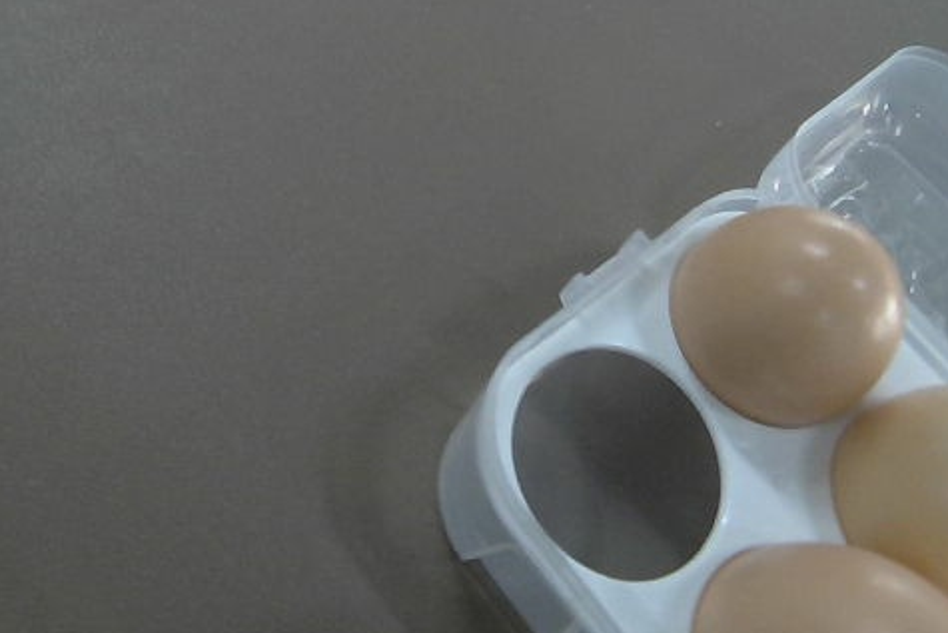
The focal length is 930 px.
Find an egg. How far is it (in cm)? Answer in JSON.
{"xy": [789, 300], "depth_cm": 16.5}
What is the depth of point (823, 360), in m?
0.166
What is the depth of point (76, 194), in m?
0.195
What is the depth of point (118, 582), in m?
0.161
